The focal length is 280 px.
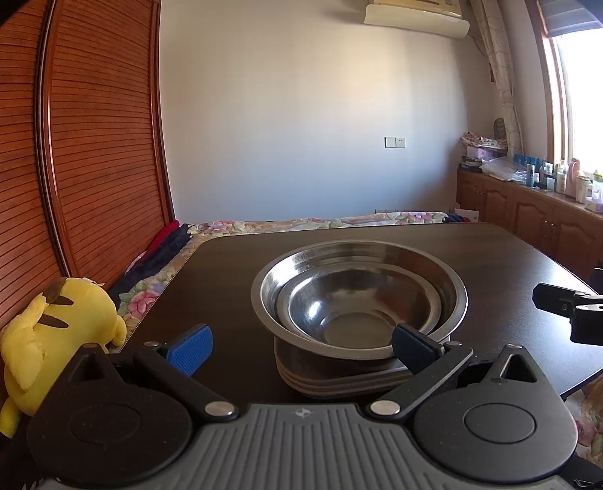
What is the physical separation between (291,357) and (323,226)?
123.6 centimetres

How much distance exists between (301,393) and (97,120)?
3.398 ft

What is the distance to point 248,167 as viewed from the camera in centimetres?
205.5

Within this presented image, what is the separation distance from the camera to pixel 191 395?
0.217ft

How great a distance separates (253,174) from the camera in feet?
6.818

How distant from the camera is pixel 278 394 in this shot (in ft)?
0.694

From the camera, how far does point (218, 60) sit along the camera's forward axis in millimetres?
1684

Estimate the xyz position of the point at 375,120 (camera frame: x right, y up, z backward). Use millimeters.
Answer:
(530, 1091, -1893)

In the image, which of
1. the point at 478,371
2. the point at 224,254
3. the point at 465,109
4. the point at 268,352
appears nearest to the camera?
the point at 478,371

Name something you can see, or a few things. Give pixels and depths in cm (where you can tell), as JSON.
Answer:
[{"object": "dark table", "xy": [501, 256], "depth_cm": 40.2}, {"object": "slatted wooden wardrobe", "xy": [94, 150], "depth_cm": 68.5}, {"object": "floral bedspread", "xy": [320, 224]}, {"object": "yellow plush toy", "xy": [56, 332]}]

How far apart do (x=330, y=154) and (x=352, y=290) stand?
1941 millimetres

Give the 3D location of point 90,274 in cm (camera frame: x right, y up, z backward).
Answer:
(-68.3, -3.5, -69.6)

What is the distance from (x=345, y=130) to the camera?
6.352ft

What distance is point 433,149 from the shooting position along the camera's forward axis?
1.962 m

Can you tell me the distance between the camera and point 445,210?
216.0cm

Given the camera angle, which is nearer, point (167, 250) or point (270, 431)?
point (270, 431)

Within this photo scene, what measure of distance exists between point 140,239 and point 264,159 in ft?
4.230

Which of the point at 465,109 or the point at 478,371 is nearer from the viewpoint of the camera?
the point at 478,371
